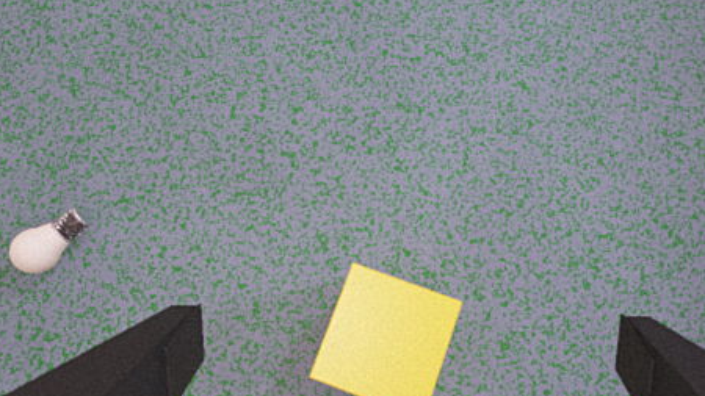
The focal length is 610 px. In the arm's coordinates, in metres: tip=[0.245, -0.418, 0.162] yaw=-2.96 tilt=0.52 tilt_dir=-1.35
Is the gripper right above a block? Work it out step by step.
Block: pixel (386, 342)
Spot straight below the gripper: (419, 340)
Offset right in the image ~ -0.014 m
Offset up in the image ~ 0.000 m
Image right, in the arm's axes = (cos(yaw), sin(yaw)) = (cos(-2.96), sin(-2.96)) = (-0.984, -0.181)
Image up, in the arm's axes = (-sin(yaw), cos(yaw)) = (0.181, -0.984)
Move = offset right * image right + offset up * image up = -0.014 * (-0.984, -0.181) + 0.000 * (0.181, -0.984) = (0.014, 0.003) m
New position = tip + move = (0.245, -0.418) + (0.014, 0.003) = (0.259, -0.415) m
Distance to move = sqrt(0.014**2 + 0.003**2) = 0.014 m
Lined up (within 0.02 m)? 0.014 < 0.02, so yes
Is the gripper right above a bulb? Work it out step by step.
Bulb: pixel (47, 241)
Spot straight below the gripper: (419, 340)
Offset right in the image ~ -0.197 m
Offset up in the image ~ 0.046 m
Image right, in the arm's axes = (cos(yaw), sin(yaw)) = (cos(-2.96), sin(-2.96)) = (-0.984, -0.181)
Image up, in the arm's axes = (-sin(yaw), cos(yaw)) = (0.181, -0.984)
Move = offset right * image right + offset up * image up = -0.197 * (-0.984, -0.181) + 0.046 * (0.181, -0.984) = (0.202, -0.010) m
New position = tip + move = (0.245, -0.418) + (0.202, -0.010) = (0.447, -0.428) m
Distance to move = sqrt(0.202**2 + (-0.010)**2) = 0.202 m
Lined up (within 0.02 m)? 0.202 >= 0.02, so no
